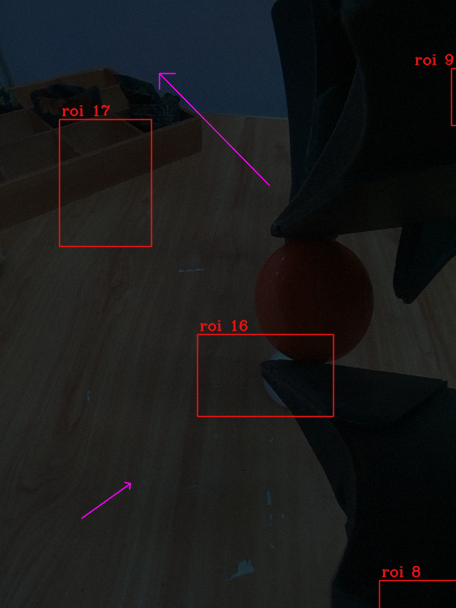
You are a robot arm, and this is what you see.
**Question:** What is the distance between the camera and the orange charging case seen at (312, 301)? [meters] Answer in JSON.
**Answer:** {"answer_m": 0.13}

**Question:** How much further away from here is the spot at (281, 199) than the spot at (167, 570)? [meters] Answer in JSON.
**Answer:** {"answer_m": 0.25}

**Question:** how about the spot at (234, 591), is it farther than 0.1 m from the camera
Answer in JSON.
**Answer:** {"answer": true}

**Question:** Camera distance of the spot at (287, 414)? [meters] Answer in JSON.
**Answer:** {"answer_m": 0.28}

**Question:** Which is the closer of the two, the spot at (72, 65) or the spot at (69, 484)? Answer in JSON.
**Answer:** {"answer": "spot at (69, 484)"}

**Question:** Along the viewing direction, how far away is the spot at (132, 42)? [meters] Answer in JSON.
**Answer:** {"answer_m": 0.64}

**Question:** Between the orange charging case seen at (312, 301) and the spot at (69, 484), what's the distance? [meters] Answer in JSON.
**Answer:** {"answer_m": 0.21}

